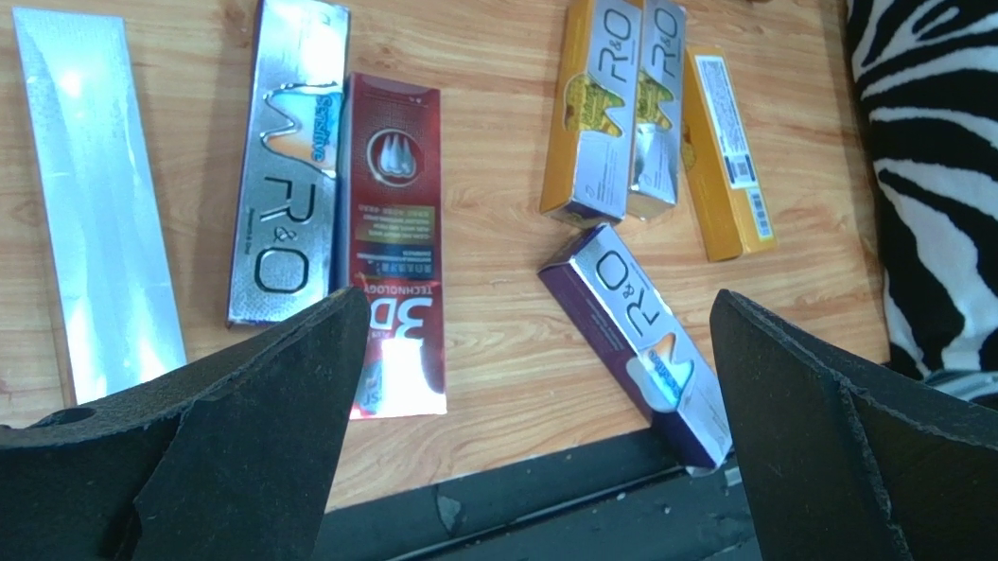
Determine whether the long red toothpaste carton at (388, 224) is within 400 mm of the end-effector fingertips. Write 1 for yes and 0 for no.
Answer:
1
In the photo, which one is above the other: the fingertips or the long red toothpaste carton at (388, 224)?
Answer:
the long red toothpaste carton at (388, 224)
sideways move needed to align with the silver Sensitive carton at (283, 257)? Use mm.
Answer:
131 mm to the left
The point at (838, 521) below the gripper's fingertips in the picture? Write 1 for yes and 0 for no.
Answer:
1
